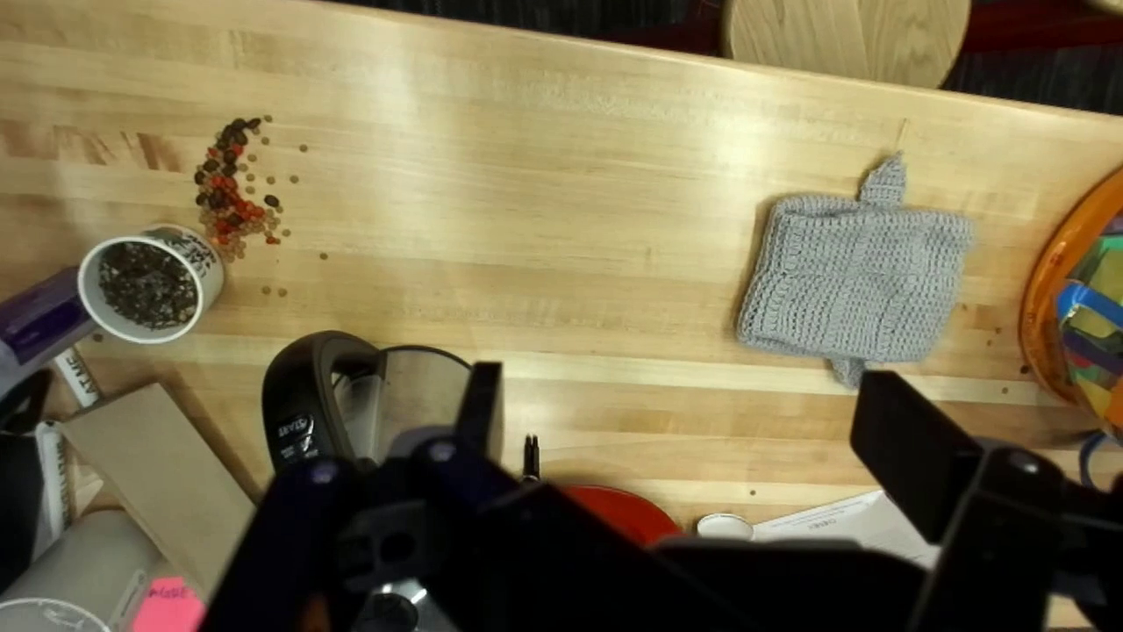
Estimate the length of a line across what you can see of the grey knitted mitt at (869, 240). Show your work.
Real size ≈ 18.6 cm
Edge pixels: (822, 356), (902, 159)
Size in pixels = √((902 - 822)² + (356 - 159)²) = 213 px
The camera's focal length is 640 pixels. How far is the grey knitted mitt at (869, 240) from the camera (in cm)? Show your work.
Depth = focal length · real size / size in pixels = 640 · 18.6 / 213 = 55.9 cm
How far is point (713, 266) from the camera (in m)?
0.576
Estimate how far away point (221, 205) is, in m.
0.498
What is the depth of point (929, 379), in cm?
66.1
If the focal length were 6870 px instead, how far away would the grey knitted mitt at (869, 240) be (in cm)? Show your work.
Depth = focal length · real size / size in pixels = 6870 · 18.6 / 213 = 599.9 cm
